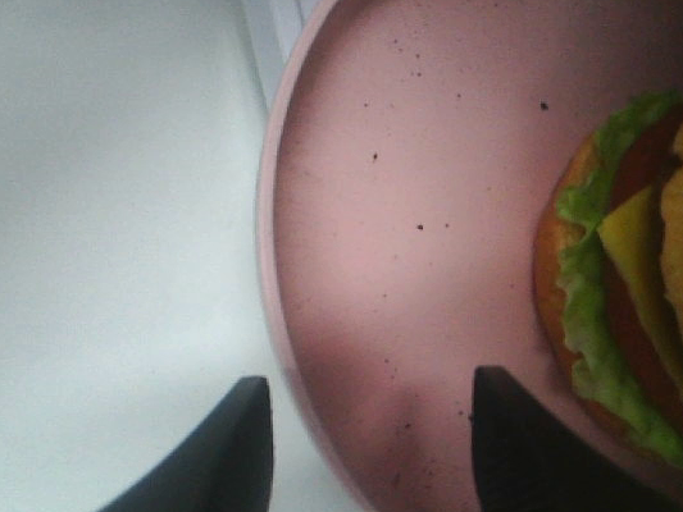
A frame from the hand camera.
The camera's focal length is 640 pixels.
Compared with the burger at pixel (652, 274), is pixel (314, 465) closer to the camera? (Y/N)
N.
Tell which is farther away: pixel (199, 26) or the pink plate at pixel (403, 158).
Pixel (199, 26).
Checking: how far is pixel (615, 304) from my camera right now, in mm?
177 mm.
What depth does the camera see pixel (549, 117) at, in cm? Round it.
20 cm.
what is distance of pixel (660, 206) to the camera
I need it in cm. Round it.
17 cm.
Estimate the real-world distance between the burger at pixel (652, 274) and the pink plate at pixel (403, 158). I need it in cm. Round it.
7 cm.
